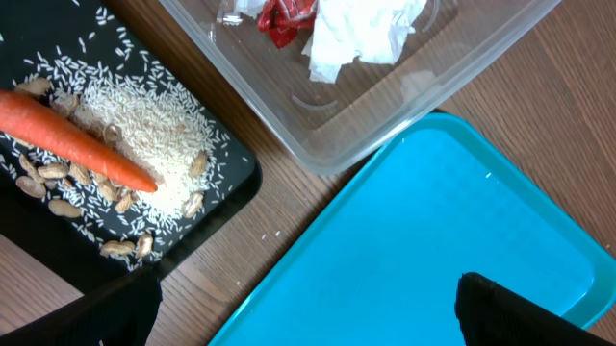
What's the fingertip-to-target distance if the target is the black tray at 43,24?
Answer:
Approximately 28.7cm.
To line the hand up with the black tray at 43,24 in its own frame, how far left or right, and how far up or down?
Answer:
Left by 20.2cm / up by 7.1cm.
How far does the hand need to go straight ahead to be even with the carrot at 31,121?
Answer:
Approximately 14.8cm.
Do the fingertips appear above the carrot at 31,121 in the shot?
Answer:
No.
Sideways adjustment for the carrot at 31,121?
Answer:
Left by 20.2cm.
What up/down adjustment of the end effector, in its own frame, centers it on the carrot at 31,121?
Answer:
Up by 0.7cm.
